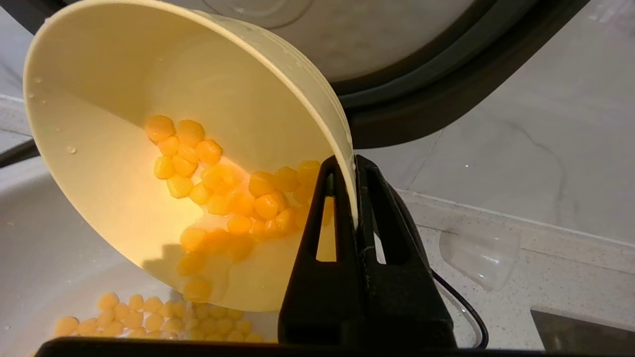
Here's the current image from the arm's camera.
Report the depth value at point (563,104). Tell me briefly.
About 31.7 centimetres.
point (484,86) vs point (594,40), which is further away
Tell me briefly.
point (594,40)
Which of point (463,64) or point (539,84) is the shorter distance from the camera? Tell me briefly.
point (463,64)
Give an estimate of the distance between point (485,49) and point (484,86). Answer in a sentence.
The distance is about 1.8 centimetres.
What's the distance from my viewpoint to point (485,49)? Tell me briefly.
14.2 centimetres or so.
